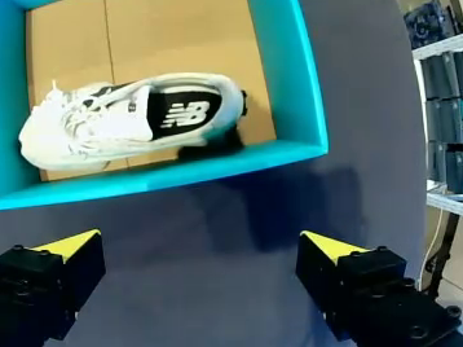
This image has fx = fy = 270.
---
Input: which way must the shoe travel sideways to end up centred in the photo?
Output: right
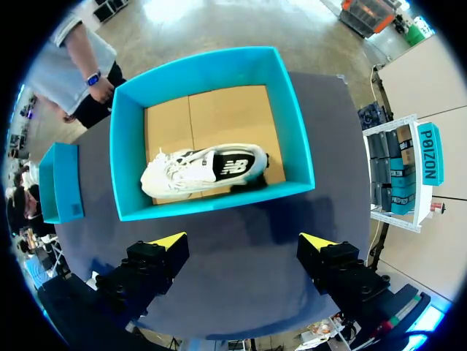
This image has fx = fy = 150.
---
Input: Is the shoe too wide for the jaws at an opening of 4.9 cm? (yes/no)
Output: yes
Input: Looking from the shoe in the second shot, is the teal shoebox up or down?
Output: up
